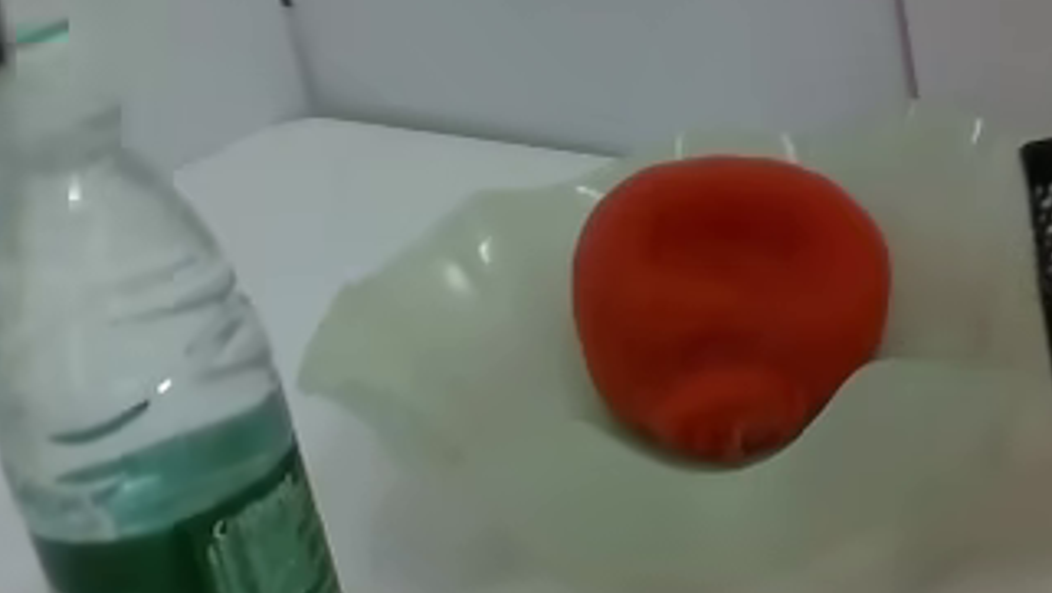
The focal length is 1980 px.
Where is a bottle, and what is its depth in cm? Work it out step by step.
Position in the image: (132, 391)
Edge pixels: (0, 457), (272, 372)
Span in pixels = sqrt((272 - 0)^2 + (457 - 372)^2) = 285 px
True span ≈ 5.8 cm
Depth = focal length * true span / span in pixels = 1980 * 5.8 / 285 = 40.3 cm
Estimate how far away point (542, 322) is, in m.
0.576
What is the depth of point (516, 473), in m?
0.521
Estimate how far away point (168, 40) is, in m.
0.958
